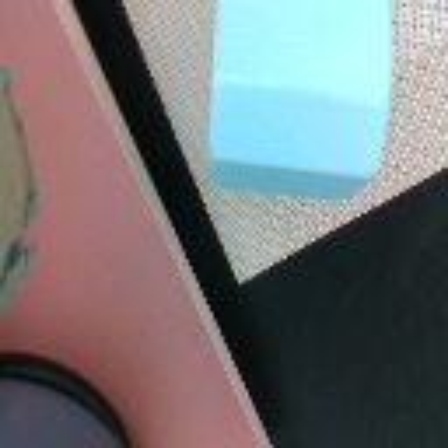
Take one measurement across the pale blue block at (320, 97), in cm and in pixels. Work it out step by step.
Real size ≈ 4.5 cm
Opposite edges: (215, 92), (390, 101)
Size in the image = √((390 − 215)² + (101 − 92)²) = 175 px
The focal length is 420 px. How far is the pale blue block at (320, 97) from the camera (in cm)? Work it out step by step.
Distance from the camera = focal length × real size ÷ size in the image = 420 × 4.5 ÷ 175 = 10.8 cm
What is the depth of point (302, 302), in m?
0.213
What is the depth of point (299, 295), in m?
0.211
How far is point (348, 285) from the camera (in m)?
0.210
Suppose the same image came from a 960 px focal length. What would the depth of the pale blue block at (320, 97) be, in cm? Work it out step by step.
Distance from the camera = focal length × real size ÷ size in the image = 960 × 4.5 ÷ 175 = 24.7 cm
